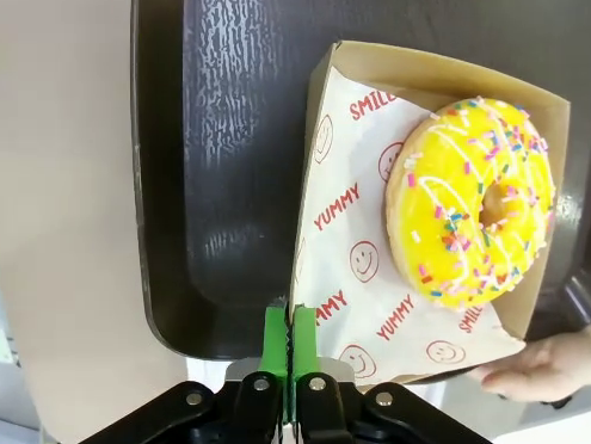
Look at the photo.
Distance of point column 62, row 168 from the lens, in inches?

I'd say 16.5 inches.

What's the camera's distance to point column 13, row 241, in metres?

Close to 0.440 metres.

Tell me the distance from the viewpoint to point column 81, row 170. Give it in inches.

I'd say 16.6 inches.

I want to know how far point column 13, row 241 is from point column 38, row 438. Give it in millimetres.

I'd say 1643 millimetres.

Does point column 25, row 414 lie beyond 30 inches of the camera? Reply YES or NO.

YES.

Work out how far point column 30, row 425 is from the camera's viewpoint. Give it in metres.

Maybe 1.578 metres.

